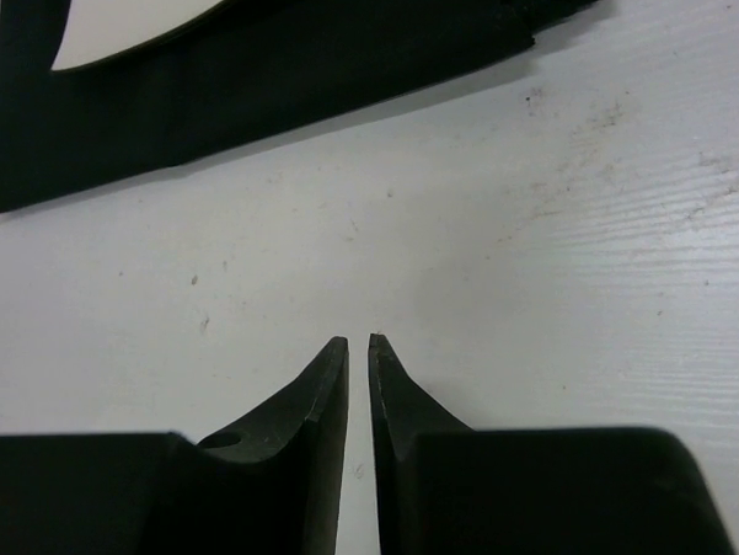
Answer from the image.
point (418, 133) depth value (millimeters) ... 220
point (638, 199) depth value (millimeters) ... 172
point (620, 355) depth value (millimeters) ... 167
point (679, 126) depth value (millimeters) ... 169
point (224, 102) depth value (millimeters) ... 267
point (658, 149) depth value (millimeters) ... 171
